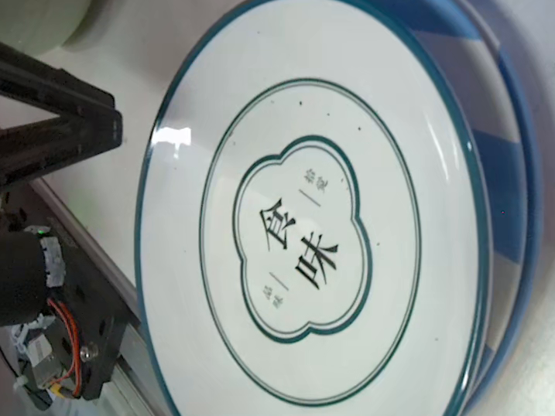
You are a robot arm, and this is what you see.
[INFO] which farther the spot at pixel 53,226 vs the spot at pixel 488,397: the spot at pixel 53,226
[INFO] lens-to-spot at pixel 391,4 distance: 196 mm
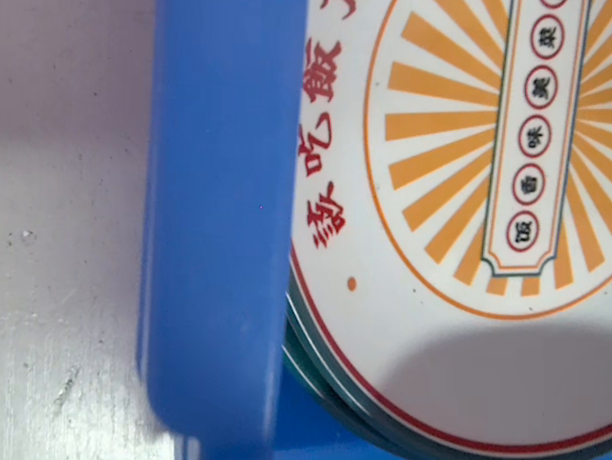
[INFO] which farther the spot at pixel 346,195 vs the spot at pixel 255,288: the spot at pixel 346,195
[INFO] lens-to-spot at pixel 594,313 distance: 214 mm
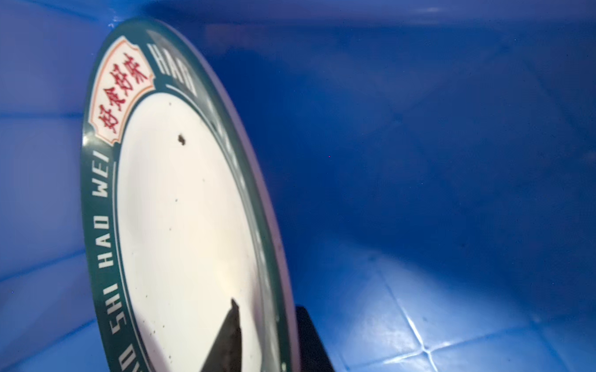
[INFO] which farther the spot at pixel 500,46 vs the spot at pixel 432,275: the spot at pixel 432,275
[INFO] lens-to-spot at pixel 80,11 distance: 148 mm
